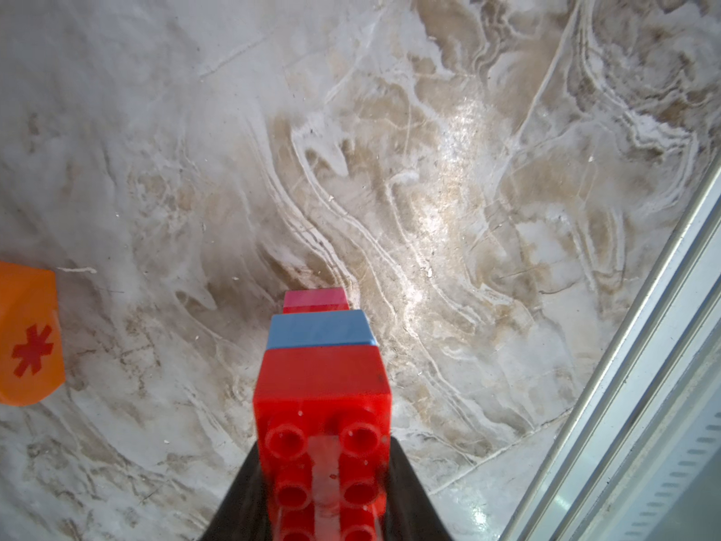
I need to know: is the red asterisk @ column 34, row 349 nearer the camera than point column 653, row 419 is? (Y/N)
Y
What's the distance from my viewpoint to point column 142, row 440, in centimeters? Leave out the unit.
17.3
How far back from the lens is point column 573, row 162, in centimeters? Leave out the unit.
16.3
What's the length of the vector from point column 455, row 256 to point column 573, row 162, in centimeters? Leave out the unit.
6.9
